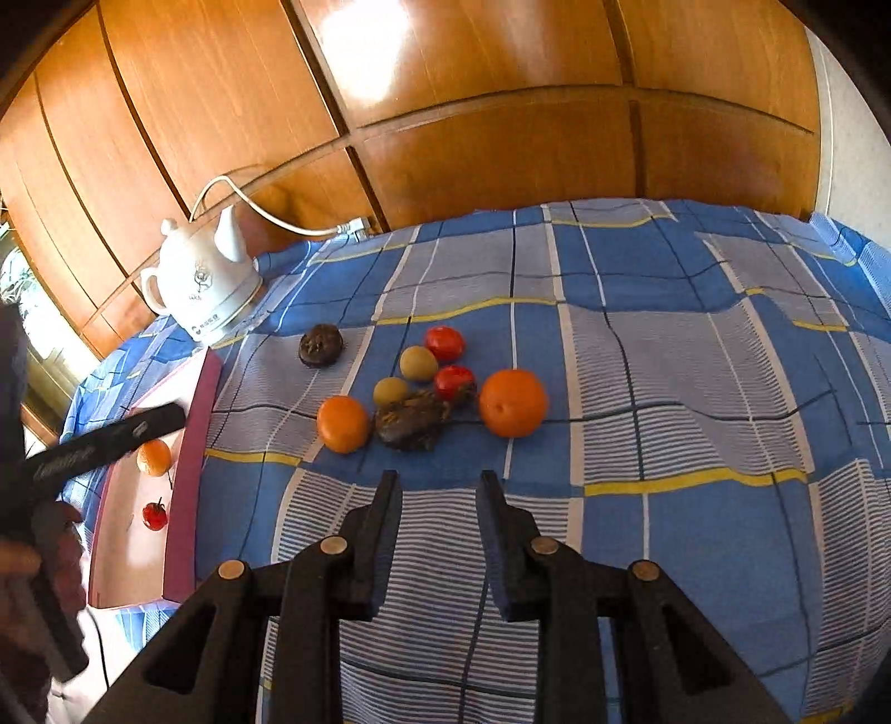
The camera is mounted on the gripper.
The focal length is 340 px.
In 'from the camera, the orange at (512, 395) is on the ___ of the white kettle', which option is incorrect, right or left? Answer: left
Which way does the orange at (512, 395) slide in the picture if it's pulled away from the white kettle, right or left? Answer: right
